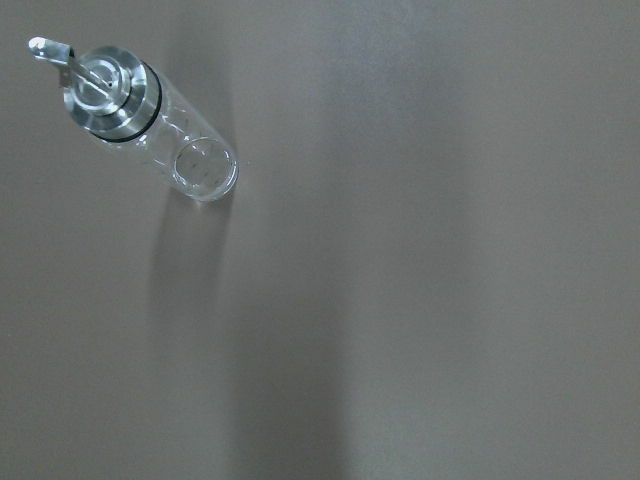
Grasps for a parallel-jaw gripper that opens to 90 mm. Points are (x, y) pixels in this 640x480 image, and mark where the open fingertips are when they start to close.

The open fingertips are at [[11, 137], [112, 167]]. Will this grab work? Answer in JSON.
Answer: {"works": false, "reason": "misses"}

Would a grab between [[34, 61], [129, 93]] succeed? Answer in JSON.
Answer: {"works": true}

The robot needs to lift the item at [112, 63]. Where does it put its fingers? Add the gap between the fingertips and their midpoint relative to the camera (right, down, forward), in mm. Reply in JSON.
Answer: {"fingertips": [[57, 121], [103, 33]], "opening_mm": 53, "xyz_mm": [-128, -86, 245]}

